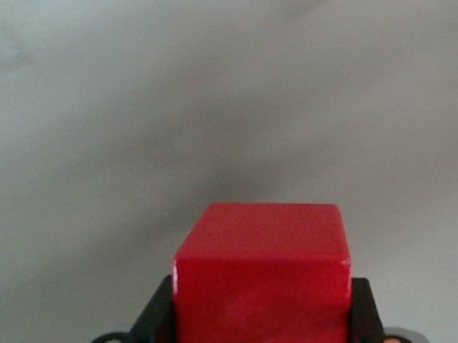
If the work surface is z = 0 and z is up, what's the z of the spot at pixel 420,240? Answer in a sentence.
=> Relative to the work surface, the height of the spot at pixel 420,240 is 0 mm.
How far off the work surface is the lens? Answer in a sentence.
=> The lens's height over the work surface is 328 mm.
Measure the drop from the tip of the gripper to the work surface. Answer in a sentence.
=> The fingertips are 190 mm off the work surface.
